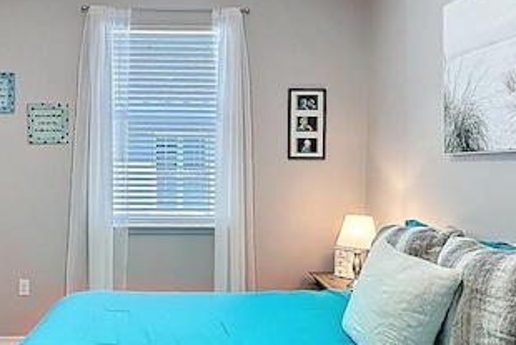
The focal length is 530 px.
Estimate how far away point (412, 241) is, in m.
2.205
